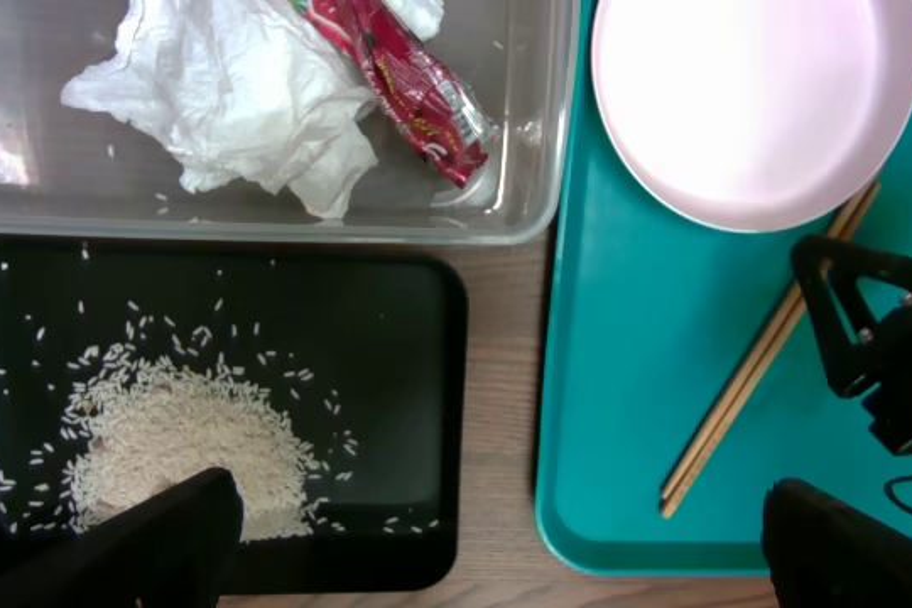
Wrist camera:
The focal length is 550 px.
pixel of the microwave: can't see any microwave
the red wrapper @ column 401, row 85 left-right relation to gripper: left
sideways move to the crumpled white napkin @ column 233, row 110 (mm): left by 119
